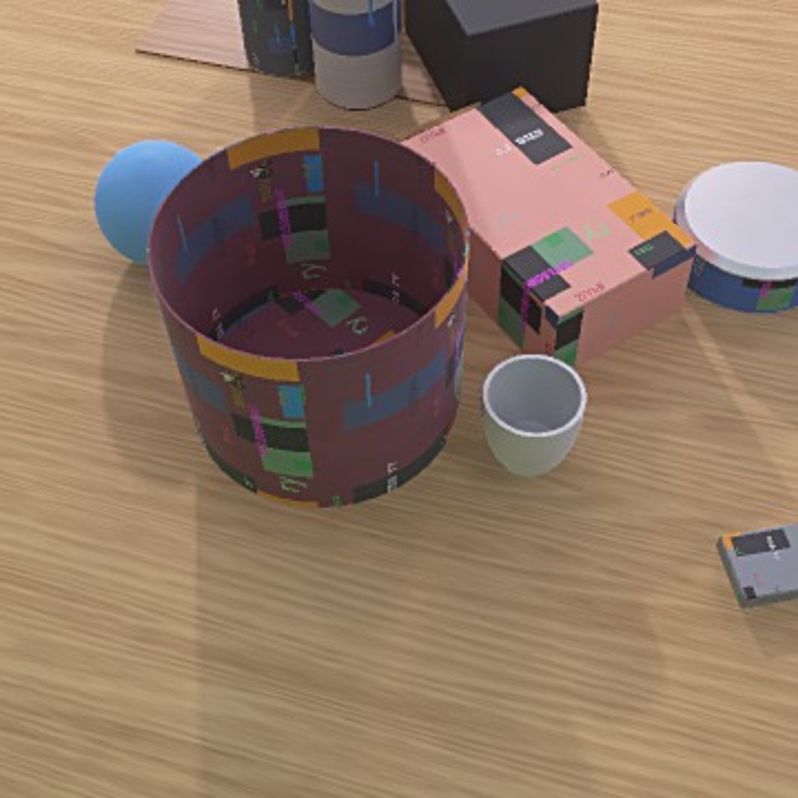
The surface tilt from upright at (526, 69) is 0 degrees.
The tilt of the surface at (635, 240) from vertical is 90 degrees.
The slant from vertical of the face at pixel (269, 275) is 1 degree.
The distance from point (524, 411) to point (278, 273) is 15 centimetres.
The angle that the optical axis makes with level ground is 54 degrees.
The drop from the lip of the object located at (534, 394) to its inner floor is 4 centimetres.
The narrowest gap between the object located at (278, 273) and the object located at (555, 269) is 3 centimetres.
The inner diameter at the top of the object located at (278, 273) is 14 centimetres.
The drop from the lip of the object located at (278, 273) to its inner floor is 11 centimetres.
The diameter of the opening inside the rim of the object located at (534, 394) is 4 centimetres.
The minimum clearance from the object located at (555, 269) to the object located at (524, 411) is 2 centimetres.
